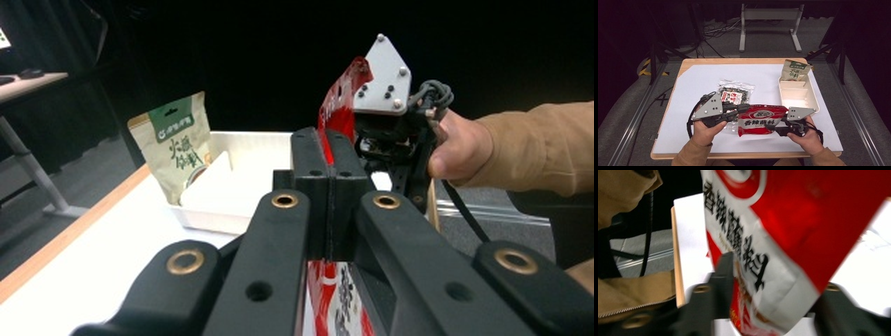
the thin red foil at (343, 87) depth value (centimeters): 13.6
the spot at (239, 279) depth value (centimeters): 5.4
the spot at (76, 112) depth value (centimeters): 217.9
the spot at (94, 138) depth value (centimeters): 232.5
